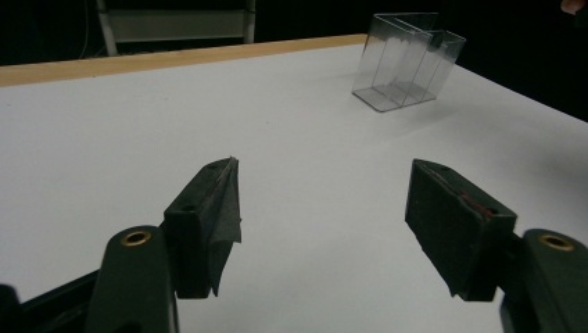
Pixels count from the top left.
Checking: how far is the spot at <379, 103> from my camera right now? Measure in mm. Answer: 388 millimetres
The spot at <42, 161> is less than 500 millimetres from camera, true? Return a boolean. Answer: true
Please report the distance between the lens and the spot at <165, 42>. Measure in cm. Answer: 171.5 centimetres
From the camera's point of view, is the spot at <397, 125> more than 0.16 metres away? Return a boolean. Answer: true
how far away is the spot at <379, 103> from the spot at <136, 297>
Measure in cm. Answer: 37.8 centimetres
